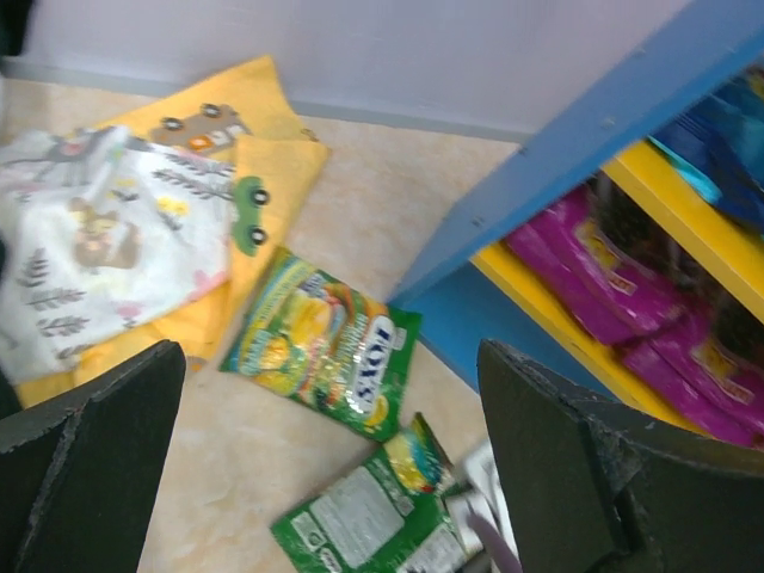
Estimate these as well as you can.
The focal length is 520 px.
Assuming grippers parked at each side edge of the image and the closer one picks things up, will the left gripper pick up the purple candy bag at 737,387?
No.
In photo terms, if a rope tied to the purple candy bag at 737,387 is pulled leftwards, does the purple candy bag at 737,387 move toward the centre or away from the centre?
Toward the centre.
